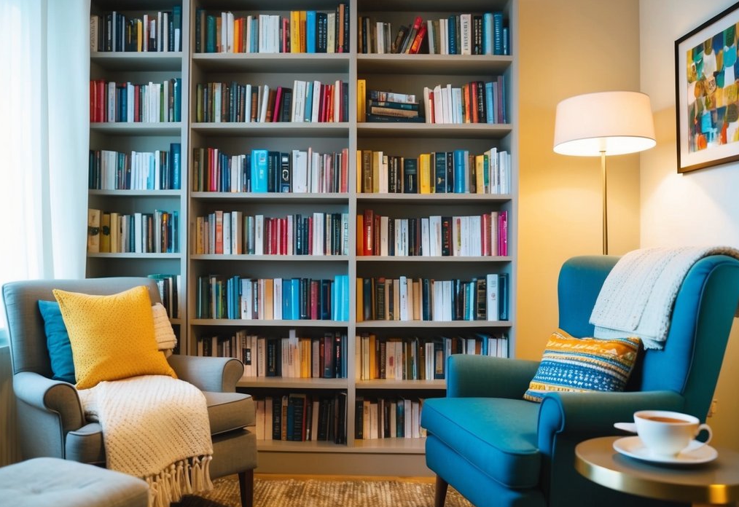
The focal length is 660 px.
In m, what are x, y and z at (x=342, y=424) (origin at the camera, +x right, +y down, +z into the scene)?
(-0.13, 0.83, 3.22)

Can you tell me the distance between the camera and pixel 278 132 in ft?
10.9

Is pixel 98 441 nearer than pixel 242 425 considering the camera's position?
Yes

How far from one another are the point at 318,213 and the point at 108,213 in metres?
1.11

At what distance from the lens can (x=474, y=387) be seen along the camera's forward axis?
2.56 metres

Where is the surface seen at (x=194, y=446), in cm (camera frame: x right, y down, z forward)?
(-61, 67, 229)

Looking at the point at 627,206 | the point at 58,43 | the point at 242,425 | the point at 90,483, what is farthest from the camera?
the point at 627,206

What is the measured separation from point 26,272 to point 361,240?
1480 millimetres

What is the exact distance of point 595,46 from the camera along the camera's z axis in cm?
358

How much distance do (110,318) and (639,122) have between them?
2.38 meters

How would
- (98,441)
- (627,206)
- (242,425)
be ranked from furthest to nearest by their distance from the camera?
(627,206), (242,425), (98,441)

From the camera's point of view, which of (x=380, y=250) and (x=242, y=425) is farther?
(x=380, y=250)

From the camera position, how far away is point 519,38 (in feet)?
10.9

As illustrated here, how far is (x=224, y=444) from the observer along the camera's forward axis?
245 cm

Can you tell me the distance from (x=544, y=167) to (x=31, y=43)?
2538 millimetres

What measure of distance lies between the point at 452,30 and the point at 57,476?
2574mm

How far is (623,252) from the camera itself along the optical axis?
3.61m

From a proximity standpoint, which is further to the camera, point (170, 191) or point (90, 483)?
point (170, 191)

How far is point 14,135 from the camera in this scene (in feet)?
8.80

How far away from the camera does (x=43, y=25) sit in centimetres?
284

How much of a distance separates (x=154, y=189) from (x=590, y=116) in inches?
82.0

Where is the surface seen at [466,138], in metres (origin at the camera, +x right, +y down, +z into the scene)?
(0.51, -0.61, 3.49)

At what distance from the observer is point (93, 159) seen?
323 centimetres
